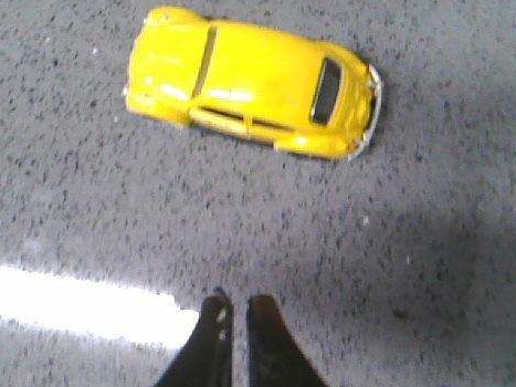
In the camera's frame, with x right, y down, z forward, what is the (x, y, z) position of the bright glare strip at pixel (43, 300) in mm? (-85, 50, 245)
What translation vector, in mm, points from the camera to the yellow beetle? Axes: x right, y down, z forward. (27, -35, 205)
